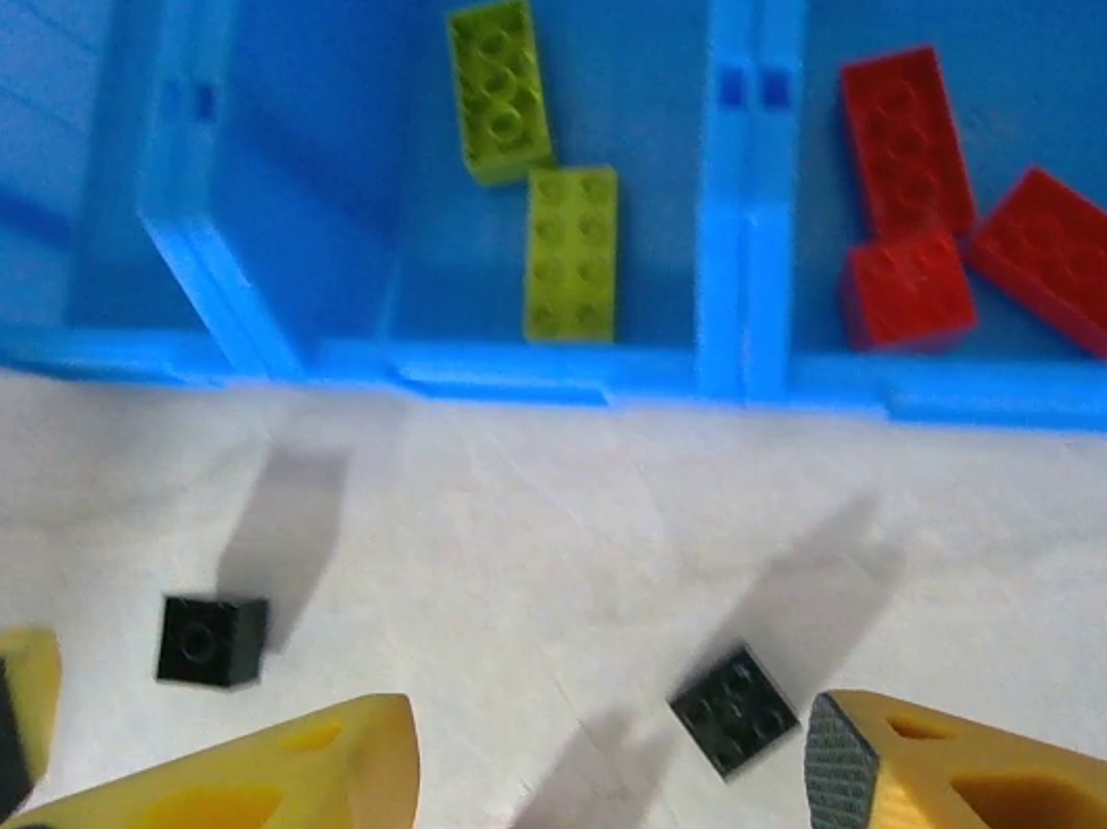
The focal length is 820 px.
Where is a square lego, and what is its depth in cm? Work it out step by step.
Pixel: (214, 640)
Edge pixels: (161, 634), (265, 646)
Apparent size = √((265 - 161)² + (646 - 634)²) = 105 px
True size ≈ 3.7 cm
Distance from the camera = focal length × true size / apparent size = 820 × 3.7 / 105 = 28.9 cm
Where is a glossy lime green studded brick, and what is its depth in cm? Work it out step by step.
Pixel: (575, 201)
Edge pixels: (529, 253), (614, 256)
Apparent size = √((614 - 529)² + (256 - 253)²) = 85 px
True size ≈ 3.1 cm
Distance from the camera = focal length × true size / apparent size = 820 × 3.1 / 85 = 29.9 cm
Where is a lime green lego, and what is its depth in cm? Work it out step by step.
Pixel: (496, 65)
Edge pixels: (485, 5), (513, 181)
Apparent size = √((513 - 485)² + (181 - 5)²) = 178 px
True size ≈ 6.7 cm
Distance from the camera = focal length × true size / apparent size = 820 × 6.7 / 178 = 30.9 cm
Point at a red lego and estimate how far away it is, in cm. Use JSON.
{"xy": [1062, 257], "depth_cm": 25.7}
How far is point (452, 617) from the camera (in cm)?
30.7
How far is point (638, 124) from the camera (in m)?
0.315
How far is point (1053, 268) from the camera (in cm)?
25.7
